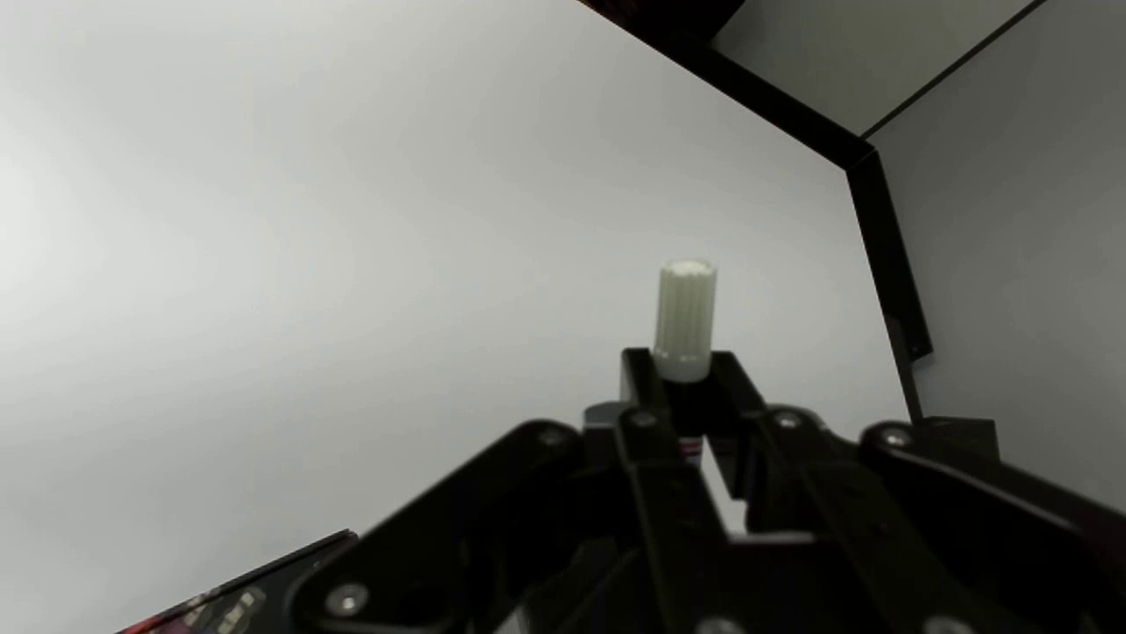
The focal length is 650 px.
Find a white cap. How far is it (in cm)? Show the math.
Position in the image: (686, 305)
Opposite edges: (680, 381), (688, 260)
Size in the image = sqrt((688 - 680)^2 + (381 - 260)^2) = 121 px
Physical size: about 3.2 cm
Depth = focal length * physical size / size in the image = 650 * 3.2 / 121 = 17.2 cm
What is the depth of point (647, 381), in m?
0.149
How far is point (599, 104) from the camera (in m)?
0.595
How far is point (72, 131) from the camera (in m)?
0.323
